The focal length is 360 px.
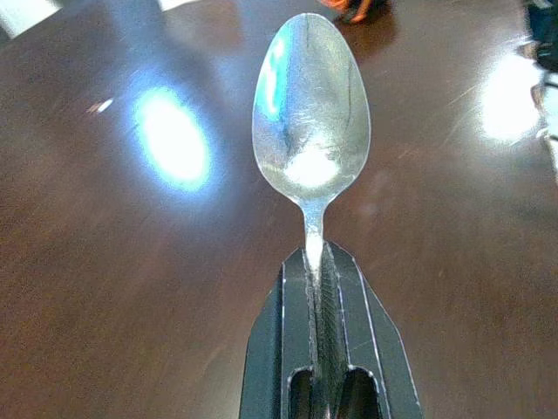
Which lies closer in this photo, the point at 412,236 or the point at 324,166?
the point at 324,166

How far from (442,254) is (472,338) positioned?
4.3cm

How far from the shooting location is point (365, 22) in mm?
360

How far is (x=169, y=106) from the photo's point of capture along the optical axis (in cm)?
31.1

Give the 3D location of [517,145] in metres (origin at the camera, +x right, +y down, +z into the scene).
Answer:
(0.149, -0.039, 0.224)

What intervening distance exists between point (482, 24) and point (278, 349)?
1.259 feet

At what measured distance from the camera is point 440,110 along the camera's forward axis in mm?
254

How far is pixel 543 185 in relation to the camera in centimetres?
19.9

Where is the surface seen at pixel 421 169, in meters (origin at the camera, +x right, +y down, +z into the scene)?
(0.085, -0.023, 0.217)

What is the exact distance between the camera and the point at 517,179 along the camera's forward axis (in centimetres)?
20.4

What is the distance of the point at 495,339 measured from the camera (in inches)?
5.77

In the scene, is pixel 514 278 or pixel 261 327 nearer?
pixel 261 327

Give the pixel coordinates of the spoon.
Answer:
[312, 140]

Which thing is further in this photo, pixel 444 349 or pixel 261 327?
pixel 444 349

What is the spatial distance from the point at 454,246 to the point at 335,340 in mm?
133

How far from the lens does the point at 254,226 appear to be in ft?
0.685

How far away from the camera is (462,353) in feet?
0.475

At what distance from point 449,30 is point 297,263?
1.091 ft
